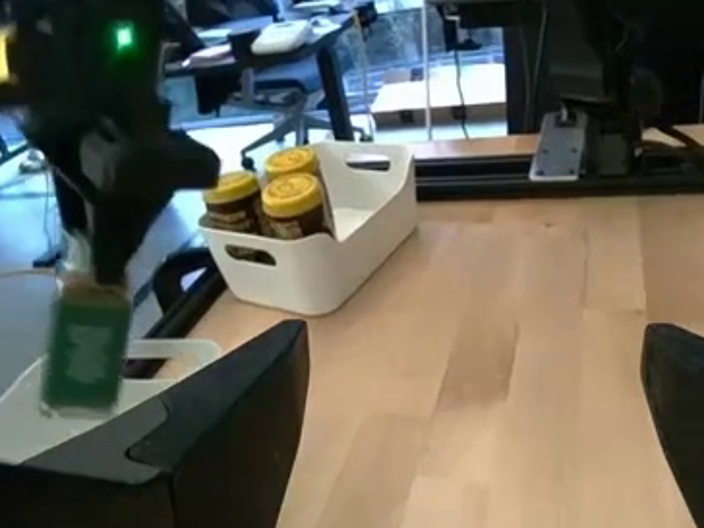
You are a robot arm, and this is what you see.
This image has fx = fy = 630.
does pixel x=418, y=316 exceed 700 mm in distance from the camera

No

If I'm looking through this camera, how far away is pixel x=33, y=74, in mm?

Roughly 296 mm

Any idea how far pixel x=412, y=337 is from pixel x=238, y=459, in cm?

Roughly 42.3 cm

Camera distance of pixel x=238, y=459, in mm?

Roughly 78 mm

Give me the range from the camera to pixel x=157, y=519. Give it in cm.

Roughly 6.0 cm

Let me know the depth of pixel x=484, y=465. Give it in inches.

Roughly 14.9 in

